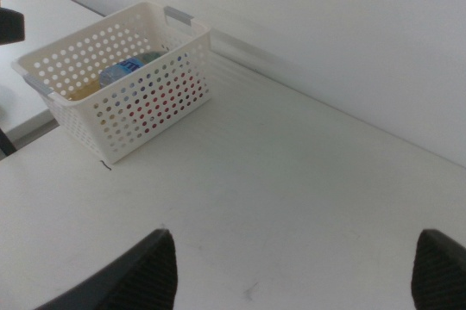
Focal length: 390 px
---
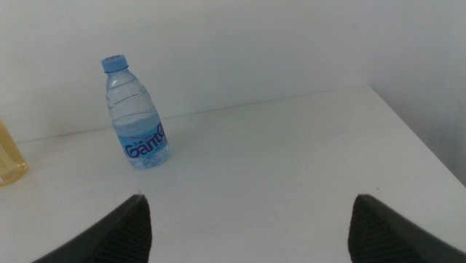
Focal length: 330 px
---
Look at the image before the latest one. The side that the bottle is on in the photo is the left.
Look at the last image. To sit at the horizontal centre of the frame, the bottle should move right.
